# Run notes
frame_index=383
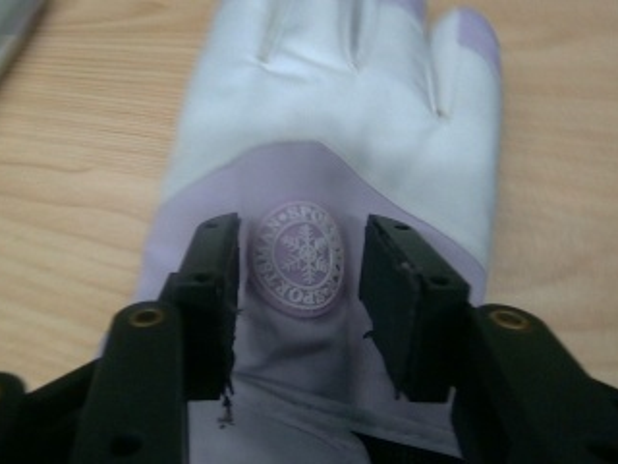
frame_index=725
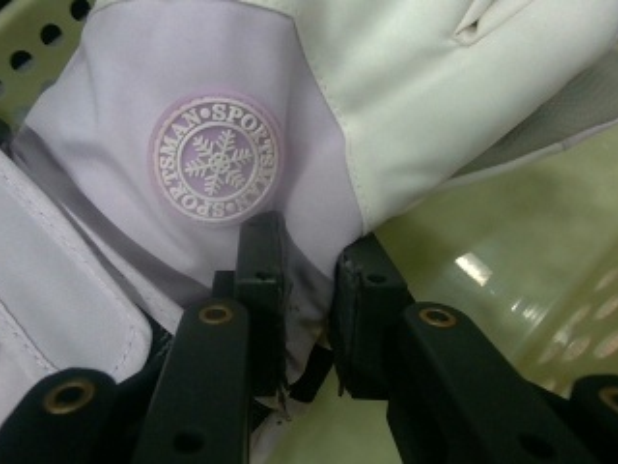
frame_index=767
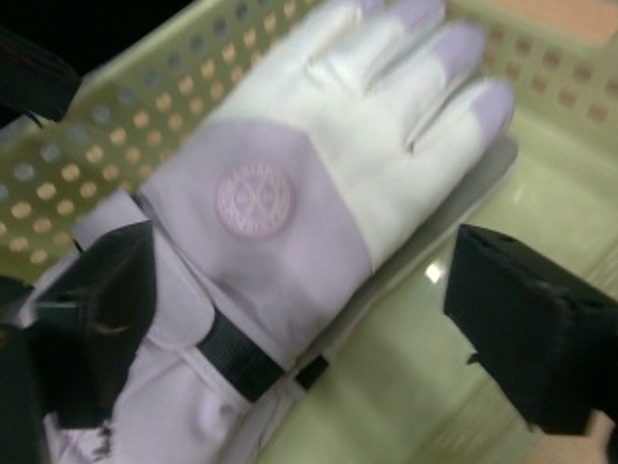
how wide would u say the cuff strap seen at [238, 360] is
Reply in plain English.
Close to 1.5 cm.

